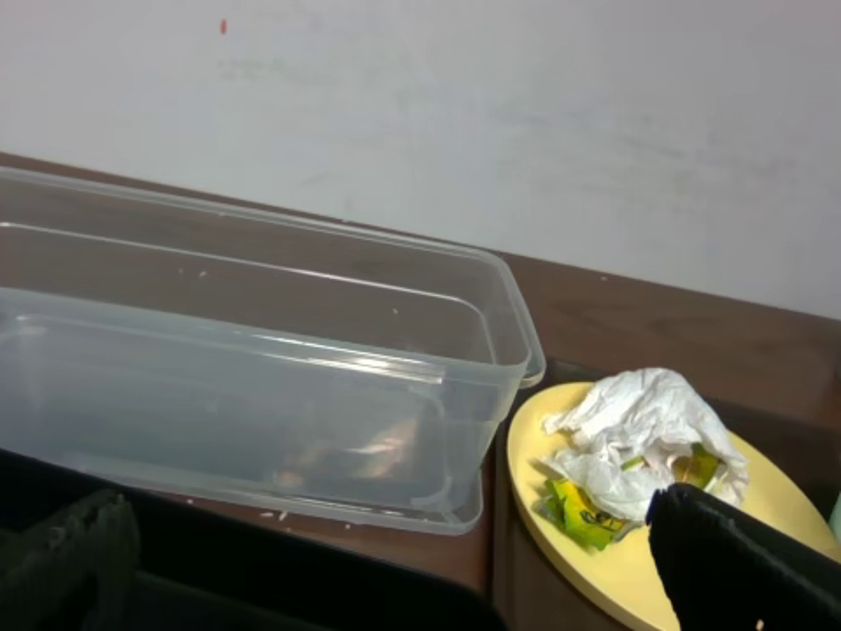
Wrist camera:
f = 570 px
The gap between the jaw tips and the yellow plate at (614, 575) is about 9.4 inches.
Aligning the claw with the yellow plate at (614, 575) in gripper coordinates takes 4.4 inches to the right and 6.6 inches down.
